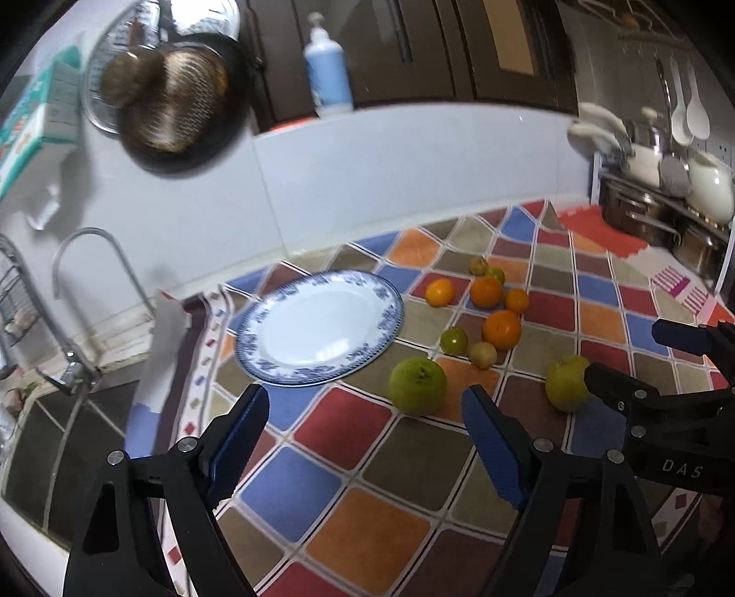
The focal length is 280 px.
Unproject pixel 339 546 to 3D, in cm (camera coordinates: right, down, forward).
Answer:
(-1.7, 16.6, 14.9)

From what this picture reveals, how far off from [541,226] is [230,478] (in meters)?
0.604

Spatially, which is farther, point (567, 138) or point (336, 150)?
point (567, 138)

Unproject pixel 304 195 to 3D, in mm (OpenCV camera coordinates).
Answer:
(-92, -179, 402)

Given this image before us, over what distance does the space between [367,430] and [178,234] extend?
0.411 m

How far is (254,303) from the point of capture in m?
0.432

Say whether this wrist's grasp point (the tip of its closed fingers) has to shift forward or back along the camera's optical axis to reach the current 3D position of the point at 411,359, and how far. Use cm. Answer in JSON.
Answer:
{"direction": "forward", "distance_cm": 9.7}

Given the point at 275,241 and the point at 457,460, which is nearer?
the point at 457,460

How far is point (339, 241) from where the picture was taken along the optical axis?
0.450 meters

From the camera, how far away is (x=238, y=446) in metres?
0.070

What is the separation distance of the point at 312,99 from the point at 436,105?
20.2cm

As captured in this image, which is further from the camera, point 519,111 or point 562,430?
point 519,111

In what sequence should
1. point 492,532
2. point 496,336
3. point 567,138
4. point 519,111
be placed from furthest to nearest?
point 567,138 > point 519,111 > point 496,336 > point 492,532

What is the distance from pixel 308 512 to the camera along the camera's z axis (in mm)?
173

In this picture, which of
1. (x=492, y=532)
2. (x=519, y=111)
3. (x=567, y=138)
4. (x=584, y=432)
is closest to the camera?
(x=492, y=532)

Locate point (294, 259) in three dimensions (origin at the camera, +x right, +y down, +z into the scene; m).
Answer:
(-0.109, -0.084, 0.432)

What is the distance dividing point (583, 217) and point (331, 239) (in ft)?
1.836

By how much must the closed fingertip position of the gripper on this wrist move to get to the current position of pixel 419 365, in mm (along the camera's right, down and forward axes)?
(45, 8, 90)

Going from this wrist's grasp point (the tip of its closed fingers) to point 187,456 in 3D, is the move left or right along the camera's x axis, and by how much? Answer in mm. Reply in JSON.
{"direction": "left", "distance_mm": 46}

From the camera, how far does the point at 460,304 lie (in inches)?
13.35

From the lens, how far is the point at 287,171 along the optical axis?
37.4 centimetres

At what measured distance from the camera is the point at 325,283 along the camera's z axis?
0.424 metres

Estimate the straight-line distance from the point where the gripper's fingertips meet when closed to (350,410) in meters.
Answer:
0.130

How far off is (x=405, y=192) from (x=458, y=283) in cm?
18.0

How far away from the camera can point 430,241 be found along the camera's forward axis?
0.448 meters

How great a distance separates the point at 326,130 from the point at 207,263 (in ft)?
0.946

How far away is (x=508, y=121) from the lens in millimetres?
381
